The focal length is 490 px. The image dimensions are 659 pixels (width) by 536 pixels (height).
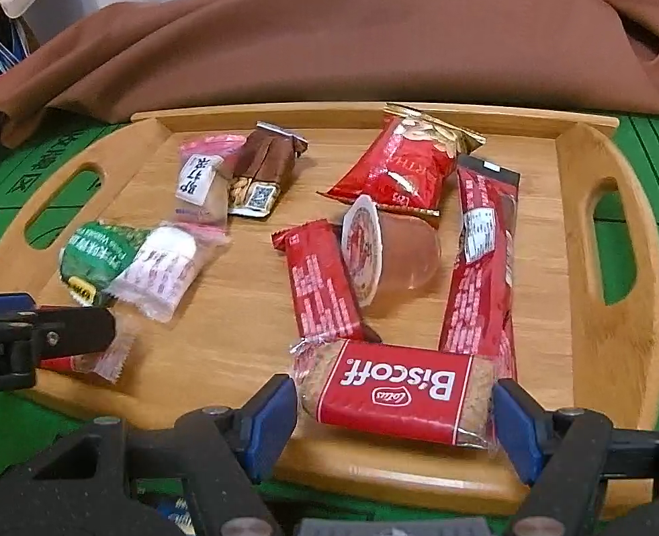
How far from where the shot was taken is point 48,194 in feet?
0.989

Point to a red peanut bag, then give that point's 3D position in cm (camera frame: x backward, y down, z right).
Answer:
(402,161), at (-24.4, -5.3, 3.5)

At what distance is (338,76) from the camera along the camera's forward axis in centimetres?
37.9

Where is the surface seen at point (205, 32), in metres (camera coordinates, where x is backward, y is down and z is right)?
(-0.420, -0.215, -0.119)

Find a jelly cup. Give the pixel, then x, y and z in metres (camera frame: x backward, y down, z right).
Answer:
(395, 255), at (-0.211, -0.005, 0.028)

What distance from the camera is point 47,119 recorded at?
0.523 m

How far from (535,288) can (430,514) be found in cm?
11.2

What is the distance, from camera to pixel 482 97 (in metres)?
0.356

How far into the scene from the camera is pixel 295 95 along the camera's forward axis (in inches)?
15.49

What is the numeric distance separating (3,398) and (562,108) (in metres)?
0.430

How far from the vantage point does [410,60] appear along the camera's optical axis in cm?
36.7

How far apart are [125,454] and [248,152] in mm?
242

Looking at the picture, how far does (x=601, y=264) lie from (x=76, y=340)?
24.2 centimetres

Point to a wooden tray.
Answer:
(637, 268)

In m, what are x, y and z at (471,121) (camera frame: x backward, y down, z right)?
(-0.311, -0.097, 0.092)

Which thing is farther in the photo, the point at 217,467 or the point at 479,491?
the point at 479,491

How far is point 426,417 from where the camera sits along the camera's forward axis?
0.147 m

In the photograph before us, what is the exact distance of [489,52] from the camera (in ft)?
1.150

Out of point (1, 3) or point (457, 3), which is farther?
point (1, 3)

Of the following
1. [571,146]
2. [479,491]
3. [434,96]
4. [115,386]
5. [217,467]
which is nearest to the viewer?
[217,467]
